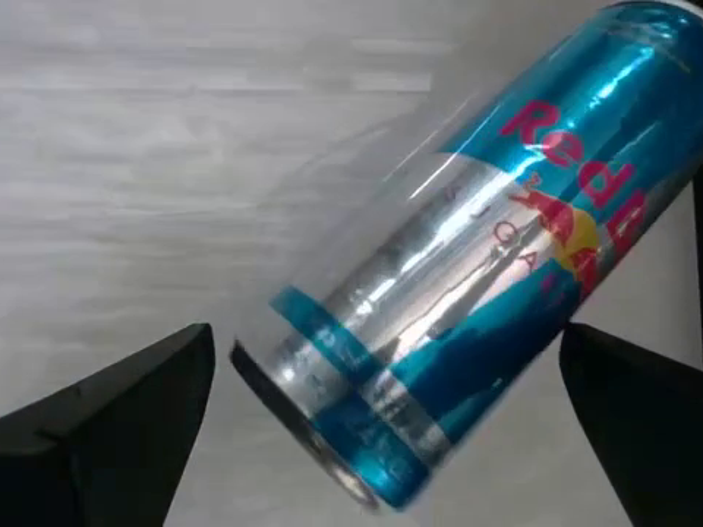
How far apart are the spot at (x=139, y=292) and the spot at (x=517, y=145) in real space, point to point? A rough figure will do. Around 10 centimetres, point to point.
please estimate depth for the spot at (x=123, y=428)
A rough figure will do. It's 7 centimetres away.
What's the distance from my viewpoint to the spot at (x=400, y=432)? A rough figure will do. Somewhere near 9 centimetres.
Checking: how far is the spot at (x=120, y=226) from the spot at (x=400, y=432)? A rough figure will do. Just about 9 centimetres.
